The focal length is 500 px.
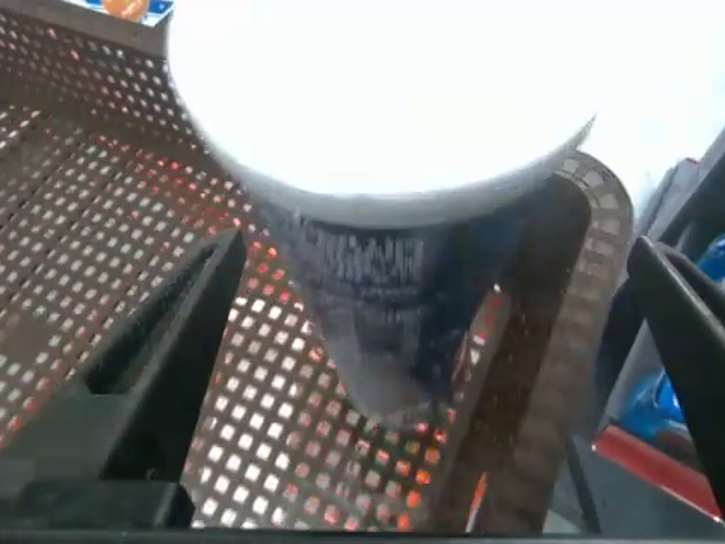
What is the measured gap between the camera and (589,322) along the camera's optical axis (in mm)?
194

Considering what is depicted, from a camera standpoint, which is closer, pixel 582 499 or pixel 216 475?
pixel 216 475

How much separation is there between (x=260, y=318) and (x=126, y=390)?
0.726 feet

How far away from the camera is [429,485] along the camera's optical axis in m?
0.25

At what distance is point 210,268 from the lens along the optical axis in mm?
110

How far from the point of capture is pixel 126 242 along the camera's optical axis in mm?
335

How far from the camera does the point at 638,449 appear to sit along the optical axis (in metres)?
0.48

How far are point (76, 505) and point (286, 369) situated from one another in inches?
8.98

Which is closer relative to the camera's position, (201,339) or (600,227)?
(201,339)

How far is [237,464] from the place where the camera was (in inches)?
10.65

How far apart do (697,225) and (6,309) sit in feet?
2.20

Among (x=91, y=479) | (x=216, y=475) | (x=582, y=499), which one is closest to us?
(x=91, y=479)

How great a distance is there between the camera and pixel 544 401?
18.3 centimetres

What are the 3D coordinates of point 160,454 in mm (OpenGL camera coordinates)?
(-34, -31, -85)

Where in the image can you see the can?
[384,302]

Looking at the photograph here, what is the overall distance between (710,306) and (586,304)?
0.10 meters

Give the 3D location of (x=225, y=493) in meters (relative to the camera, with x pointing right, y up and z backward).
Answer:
(-0.071, -0.116, -0.262)

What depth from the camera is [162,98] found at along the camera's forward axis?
1.026ft
